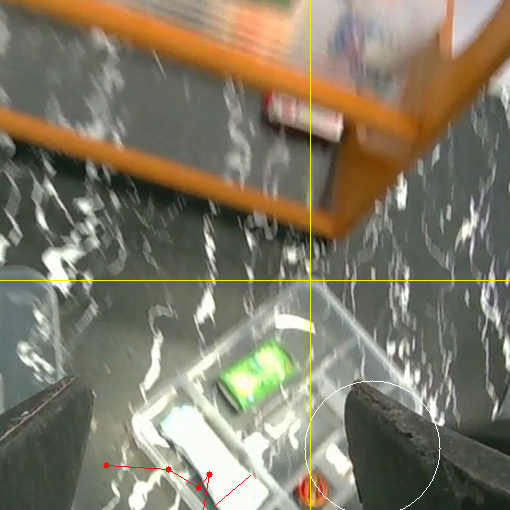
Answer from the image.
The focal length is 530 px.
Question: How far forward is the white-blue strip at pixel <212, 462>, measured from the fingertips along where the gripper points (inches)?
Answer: 3.9 inches

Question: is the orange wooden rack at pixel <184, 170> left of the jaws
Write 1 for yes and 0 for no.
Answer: 1

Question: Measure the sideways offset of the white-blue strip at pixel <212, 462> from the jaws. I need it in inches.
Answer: left 0.2 inches

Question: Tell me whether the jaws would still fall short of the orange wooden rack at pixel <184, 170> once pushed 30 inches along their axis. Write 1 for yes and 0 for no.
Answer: 0

